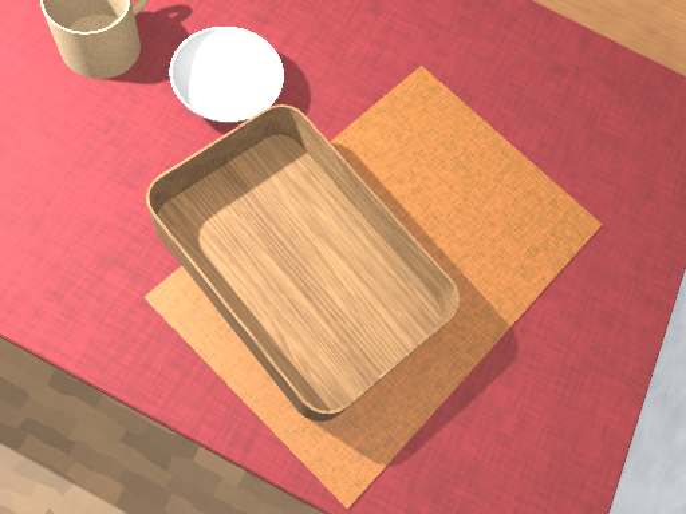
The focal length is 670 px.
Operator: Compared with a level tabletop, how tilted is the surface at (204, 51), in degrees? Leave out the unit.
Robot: 43
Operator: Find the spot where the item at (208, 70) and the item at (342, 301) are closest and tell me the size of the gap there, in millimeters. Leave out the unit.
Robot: 12
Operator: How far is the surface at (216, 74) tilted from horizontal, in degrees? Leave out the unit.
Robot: 0
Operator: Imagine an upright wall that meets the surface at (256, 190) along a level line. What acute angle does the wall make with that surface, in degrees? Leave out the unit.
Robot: 90
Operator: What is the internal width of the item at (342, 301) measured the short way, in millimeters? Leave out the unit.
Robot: 179
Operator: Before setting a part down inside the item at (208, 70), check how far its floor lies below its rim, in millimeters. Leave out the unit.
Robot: 25
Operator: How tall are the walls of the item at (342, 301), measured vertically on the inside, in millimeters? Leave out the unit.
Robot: 55
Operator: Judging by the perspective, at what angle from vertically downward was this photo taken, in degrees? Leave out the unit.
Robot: 22
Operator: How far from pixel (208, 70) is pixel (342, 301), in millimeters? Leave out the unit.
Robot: 303
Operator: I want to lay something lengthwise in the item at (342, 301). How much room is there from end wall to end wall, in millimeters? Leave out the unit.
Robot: 275
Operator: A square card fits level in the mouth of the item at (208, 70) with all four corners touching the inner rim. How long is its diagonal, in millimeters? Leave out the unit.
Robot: 115
